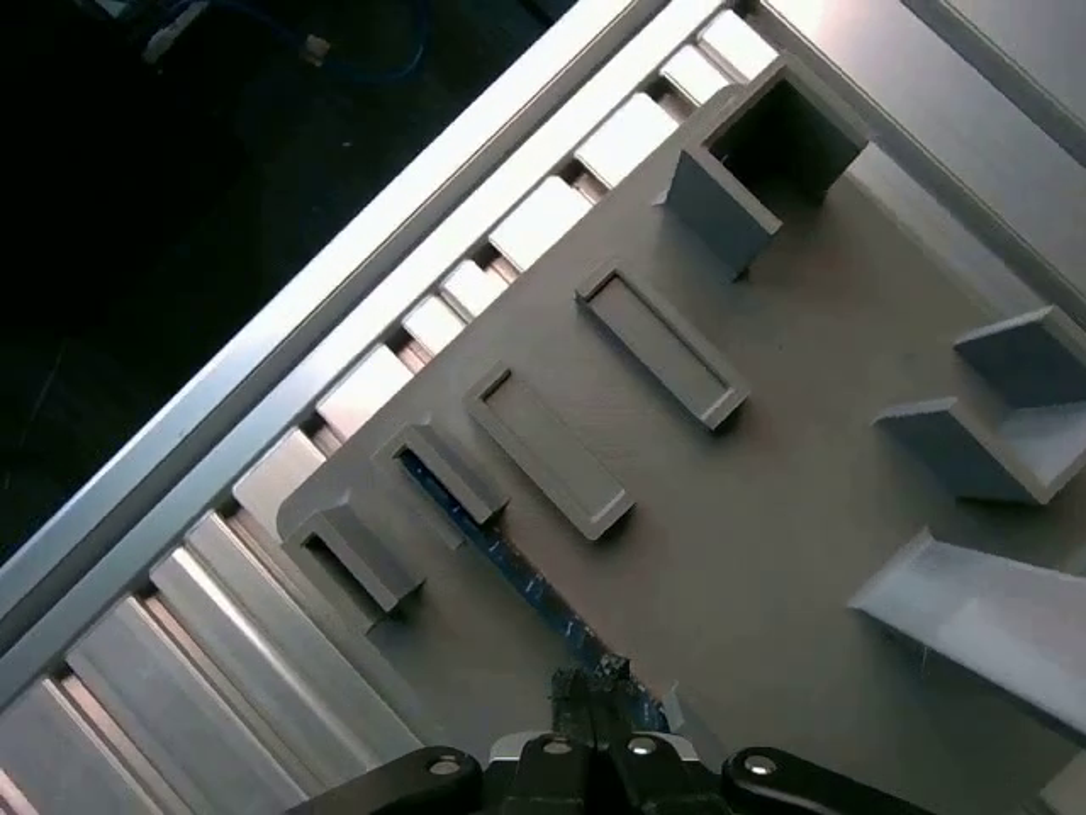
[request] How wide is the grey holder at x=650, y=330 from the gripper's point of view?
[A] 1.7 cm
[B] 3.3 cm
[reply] [A]
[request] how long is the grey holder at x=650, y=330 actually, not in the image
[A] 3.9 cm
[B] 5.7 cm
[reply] [B]
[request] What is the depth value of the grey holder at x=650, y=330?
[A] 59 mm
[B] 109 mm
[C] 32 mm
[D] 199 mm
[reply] [D]
